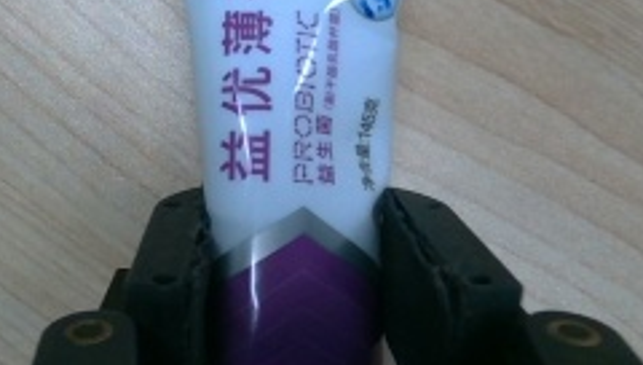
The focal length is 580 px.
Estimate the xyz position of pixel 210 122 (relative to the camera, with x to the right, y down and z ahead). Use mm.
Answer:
(-16, -9, 83)

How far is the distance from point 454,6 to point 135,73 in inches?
2.53

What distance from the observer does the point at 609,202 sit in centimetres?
12.2

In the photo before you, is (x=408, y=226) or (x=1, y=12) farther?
(x=1, y=12)

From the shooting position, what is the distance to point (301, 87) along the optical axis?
8.3cm

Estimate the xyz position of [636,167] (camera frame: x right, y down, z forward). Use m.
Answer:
(0.062, -0.003, 0.124)

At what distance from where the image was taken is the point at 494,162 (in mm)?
120

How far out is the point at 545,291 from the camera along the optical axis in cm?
12.0

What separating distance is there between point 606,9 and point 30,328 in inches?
5.10

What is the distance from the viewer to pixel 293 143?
0.082 meters

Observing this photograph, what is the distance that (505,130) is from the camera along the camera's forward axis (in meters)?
0.120

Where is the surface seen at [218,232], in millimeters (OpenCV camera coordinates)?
(-15, 7, 82)

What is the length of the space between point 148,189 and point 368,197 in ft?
0.153

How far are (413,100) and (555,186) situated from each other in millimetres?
33

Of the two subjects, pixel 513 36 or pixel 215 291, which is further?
pixel 513 36

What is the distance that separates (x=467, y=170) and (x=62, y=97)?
0.080m

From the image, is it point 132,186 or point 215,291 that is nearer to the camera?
point 215,291

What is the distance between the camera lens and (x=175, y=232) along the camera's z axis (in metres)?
0.078

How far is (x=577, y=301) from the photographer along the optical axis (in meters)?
0.120

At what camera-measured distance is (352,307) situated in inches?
3.23
